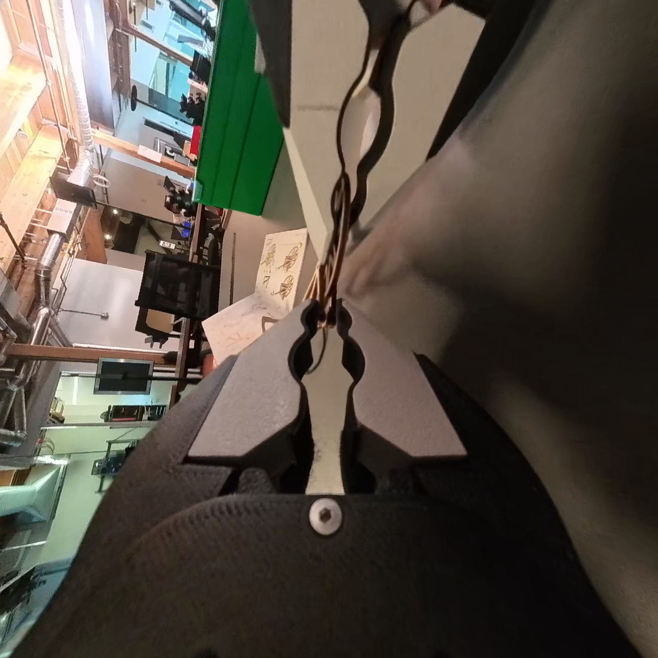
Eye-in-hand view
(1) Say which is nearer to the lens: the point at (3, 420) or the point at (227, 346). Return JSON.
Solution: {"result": "point at (227, 346)"}
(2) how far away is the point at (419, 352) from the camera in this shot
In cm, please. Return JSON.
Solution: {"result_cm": 13.5}
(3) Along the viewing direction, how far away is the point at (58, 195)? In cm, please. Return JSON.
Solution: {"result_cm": 266.2}
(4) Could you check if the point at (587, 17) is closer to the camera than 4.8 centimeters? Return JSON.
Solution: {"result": false}
